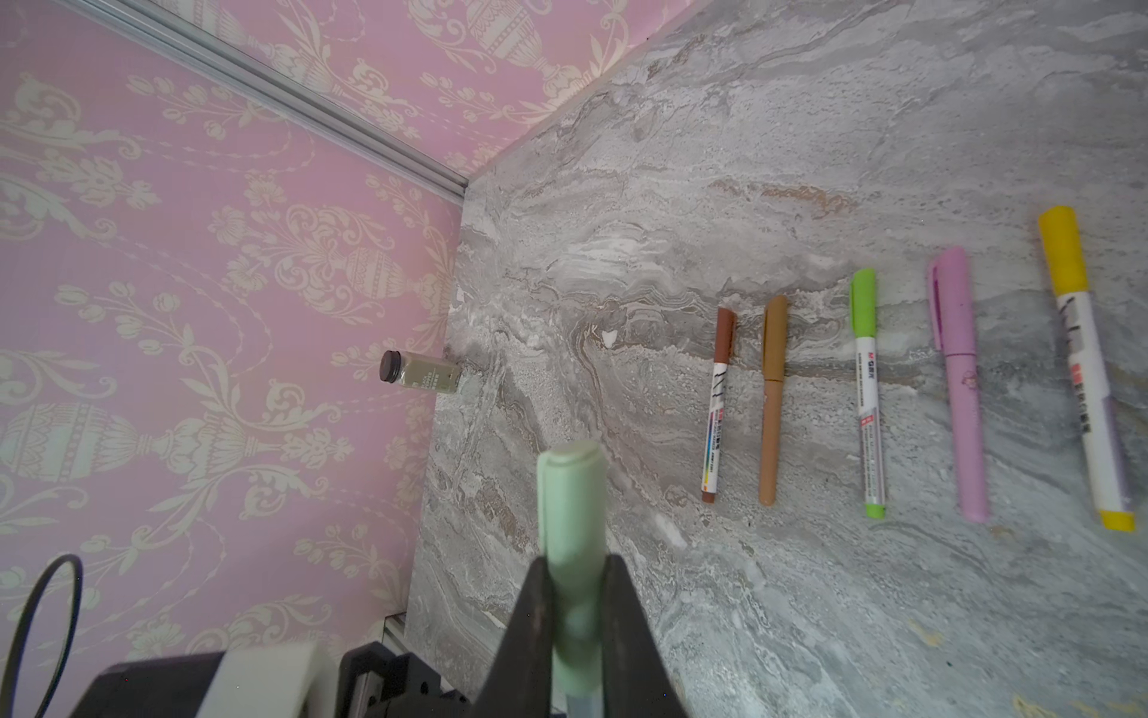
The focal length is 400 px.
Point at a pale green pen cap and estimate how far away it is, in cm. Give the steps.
Location: (863, 288)
Endpoints: (863, 268), (863, 336)
Apparent size = 336 - 268 = 68 px
Actual size ≈ 4.1 cm
Depth = focal length × actual size / apparent size = 400 × 4.1 / 68 = 24.1 cm
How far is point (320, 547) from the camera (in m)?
0.602
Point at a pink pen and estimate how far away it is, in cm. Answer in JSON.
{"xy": [950, 290], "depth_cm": 22.4}
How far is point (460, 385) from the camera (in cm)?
62.2
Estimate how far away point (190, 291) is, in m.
0.525
